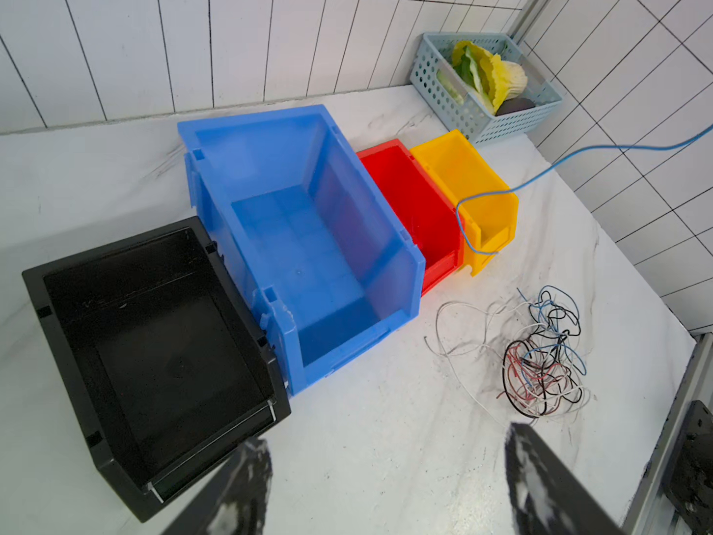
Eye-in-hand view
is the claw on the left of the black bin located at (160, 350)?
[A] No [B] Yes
A

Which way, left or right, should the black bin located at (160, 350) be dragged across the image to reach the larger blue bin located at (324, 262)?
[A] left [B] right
B

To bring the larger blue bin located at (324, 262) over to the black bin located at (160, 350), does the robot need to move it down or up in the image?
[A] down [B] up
A

